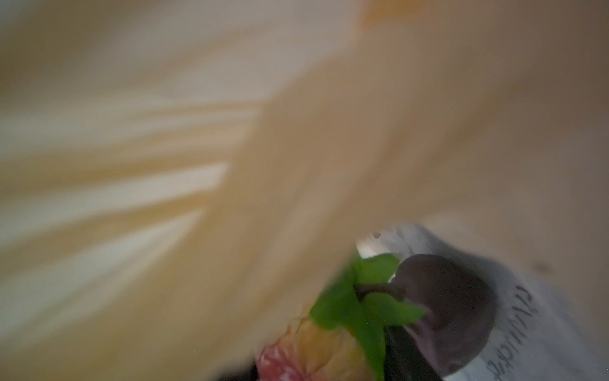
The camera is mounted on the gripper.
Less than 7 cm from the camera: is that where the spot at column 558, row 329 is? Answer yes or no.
No.

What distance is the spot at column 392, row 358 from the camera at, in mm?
62

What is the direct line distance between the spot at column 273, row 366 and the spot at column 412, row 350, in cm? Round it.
4

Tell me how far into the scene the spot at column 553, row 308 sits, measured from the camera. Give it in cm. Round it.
10

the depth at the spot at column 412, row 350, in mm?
61

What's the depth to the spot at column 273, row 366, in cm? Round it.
6

